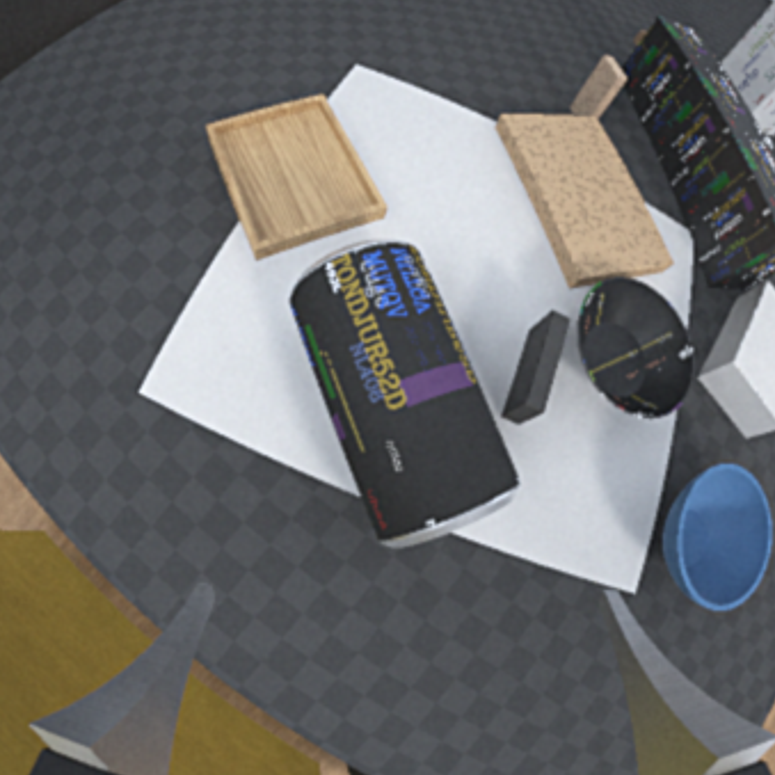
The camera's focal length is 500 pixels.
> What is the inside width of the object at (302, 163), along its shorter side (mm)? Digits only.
71
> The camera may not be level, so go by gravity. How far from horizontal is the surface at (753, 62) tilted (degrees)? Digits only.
90
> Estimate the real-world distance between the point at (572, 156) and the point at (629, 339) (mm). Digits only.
133
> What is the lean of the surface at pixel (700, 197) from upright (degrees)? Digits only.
0
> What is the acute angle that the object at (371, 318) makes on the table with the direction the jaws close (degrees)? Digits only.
67
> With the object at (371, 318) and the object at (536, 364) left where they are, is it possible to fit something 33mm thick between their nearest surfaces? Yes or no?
No
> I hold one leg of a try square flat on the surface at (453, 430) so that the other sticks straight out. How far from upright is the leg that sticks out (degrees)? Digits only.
8
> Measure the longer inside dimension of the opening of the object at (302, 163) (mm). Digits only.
92
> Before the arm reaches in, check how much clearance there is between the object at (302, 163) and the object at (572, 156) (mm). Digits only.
101
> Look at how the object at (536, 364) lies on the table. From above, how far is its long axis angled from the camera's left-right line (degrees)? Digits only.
67
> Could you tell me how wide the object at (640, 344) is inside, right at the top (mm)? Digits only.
83
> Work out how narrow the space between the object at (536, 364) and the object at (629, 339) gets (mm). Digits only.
6
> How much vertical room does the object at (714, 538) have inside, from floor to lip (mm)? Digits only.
36
